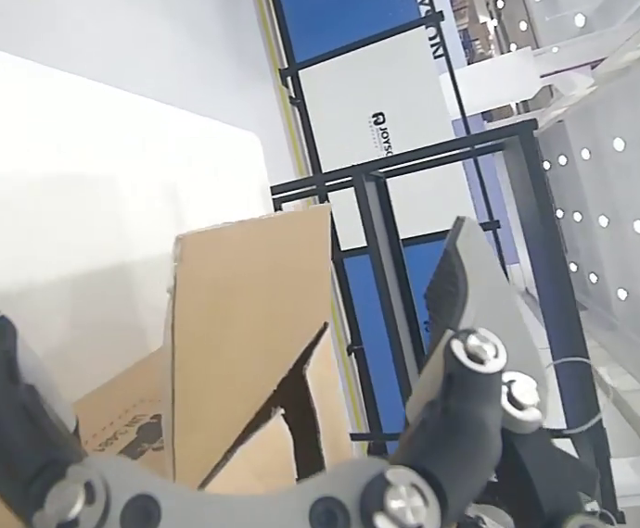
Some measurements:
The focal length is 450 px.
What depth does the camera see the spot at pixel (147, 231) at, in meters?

0.45 meters.

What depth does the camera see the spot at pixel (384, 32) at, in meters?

2.87 meters.

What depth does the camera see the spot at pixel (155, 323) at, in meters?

0.44 meters.

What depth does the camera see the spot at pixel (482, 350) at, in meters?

0.09 meters.

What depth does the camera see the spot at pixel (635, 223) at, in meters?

5.82 meters.

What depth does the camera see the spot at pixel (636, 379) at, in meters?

5.92 meters.

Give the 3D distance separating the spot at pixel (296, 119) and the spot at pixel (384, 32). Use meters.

0.82 meters.

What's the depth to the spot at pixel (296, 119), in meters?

3.14 meters.

